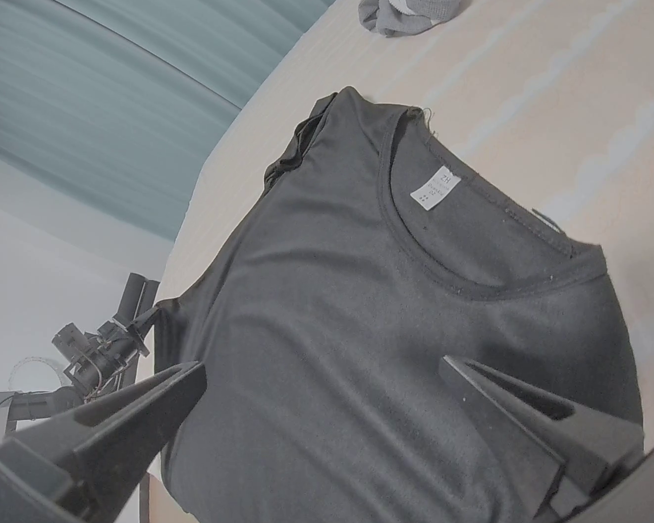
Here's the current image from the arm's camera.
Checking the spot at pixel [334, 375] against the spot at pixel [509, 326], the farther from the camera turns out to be the spot at pixel [334, 375].
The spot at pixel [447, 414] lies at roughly 110 millimetres from the camera.
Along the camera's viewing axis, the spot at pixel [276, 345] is 226 millimetres out.
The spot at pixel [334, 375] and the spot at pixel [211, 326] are 248 millimetres apart.
